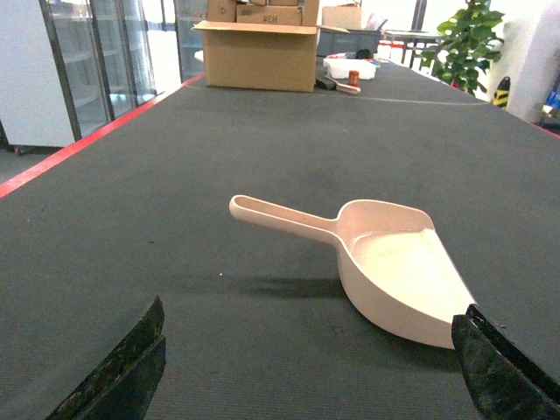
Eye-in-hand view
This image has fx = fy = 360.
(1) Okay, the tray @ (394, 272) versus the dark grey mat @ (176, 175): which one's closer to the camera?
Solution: the tray
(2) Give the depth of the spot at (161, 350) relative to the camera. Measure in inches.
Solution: 3.8 in
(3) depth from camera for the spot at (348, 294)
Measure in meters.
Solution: 0.373 m
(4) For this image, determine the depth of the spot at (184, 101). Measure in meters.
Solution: 1.214 m
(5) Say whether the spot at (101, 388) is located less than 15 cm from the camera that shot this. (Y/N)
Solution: Y
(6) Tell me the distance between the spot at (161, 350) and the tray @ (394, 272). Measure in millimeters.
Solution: 372 mm
